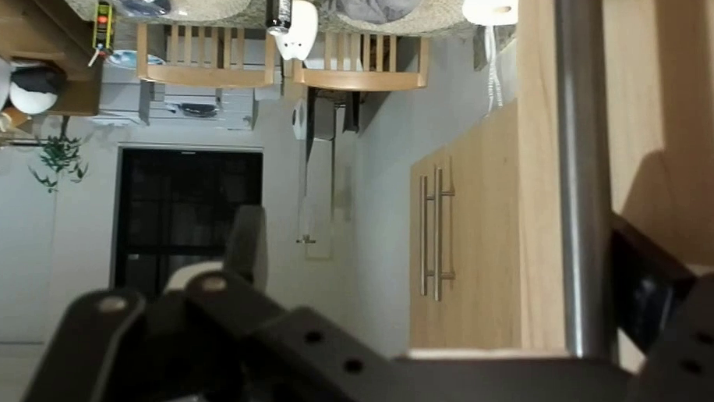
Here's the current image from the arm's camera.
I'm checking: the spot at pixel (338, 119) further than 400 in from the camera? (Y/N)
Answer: N
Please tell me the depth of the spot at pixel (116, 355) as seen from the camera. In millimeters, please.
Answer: 92 mm from the camera.
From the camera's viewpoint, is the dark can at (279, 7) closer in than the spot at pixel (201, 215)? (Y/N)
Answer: Y
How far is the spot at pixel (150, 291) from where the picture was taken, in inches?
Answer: Maybe 192.3 in.
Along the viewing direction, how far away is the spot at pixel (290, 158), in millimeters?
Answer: Somewhere near 4834 mm.
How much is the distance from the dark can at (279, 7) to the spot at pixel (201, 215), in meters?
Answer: I get 3.828 m.
